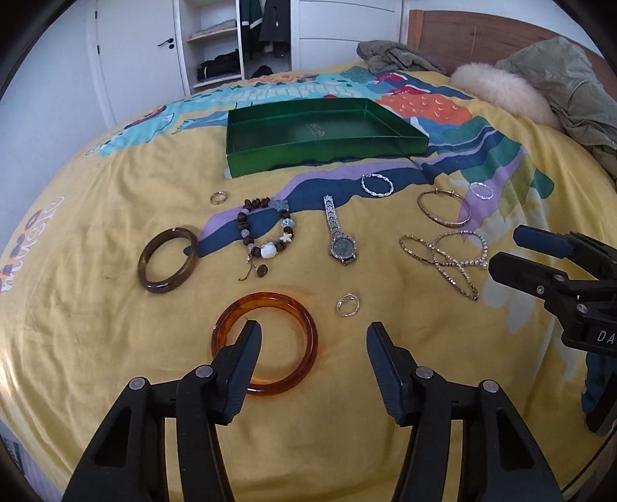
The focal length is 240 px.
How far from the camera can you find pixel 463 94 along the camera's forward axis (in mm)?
394

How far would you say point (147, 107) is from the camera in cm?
144.3

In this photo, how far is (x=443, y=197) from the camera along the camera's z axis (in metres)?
0.262

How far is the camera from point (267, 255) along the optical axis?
0.202 metres

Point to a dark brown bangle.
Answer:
[168, 260]

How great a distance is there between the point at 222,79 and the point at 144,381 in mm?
1794

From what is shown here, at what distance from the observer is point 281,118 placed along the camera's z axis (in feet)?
1.340

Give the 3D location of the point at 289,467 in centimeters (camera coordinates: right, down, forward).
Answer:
(-1.6, 12.8, 10.8)

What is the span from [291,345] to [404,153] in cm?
31.4

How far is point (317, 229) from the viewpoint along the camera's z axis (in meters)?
0.223

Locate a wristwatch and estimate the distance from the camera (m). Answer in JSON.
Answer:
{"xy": [339, 235], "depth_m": 0.218}

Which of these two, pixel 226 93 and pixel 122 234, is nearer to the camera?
pixel 122 234

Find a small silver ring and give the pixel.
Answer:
[348,304]

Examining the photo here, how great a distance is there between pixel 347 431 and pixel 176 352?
136 mm

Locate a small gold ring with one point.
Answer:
[218, 197]

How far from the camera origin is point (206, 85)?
121.3cm

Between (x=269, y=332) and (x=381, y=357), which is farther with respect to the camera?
(x=269, y=332)

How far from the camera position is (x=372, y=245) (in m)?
0.213

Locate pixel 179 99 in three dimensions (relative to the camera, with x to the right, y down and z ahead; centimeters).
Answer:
(-59.2, -72.1, 73.6)

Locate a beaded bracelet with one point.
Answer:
(266,232)

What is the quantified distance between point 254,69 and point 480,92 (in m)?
1.611

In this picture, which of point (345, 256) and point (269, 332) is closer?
point (269, 332)

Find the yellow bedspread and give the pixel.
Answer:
(96, 308)
